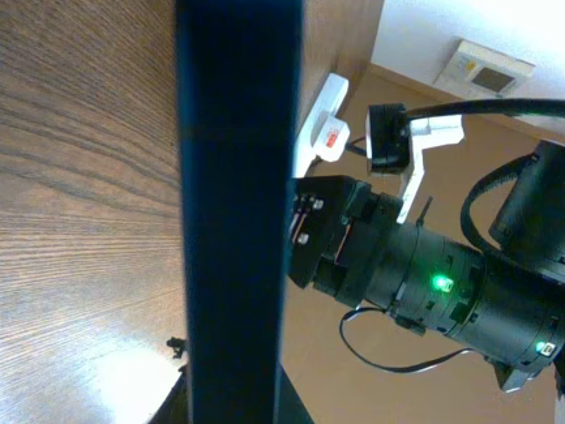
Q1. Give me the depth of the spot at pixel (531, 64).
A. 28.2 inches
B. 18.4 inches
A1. A

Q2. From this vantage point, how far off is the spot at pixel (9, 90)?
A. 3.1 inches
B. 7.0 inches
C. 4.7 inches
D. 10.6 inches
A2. C

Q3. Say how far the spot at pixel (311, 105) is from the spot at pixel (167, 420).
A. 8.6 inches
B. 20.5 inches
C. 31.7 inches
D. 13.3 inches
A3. B

